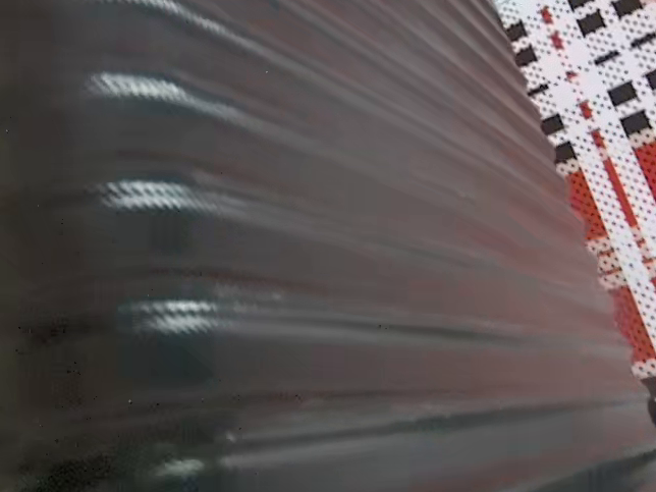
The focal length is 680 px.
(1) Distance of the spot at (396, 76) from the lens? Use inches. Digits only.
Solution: 9.4
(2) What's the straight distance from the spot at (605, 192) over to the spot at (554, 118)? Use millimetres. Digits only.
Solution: 88
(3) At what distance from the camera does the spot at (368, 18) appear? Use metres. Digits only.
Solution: 0.232
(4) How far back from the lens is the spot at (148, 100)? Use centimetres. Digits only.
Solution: 12.7
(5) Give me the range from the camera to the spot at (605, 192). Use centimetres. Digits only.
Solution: 76.4
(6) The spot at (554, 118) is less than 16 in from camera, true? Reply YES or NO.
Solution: NO
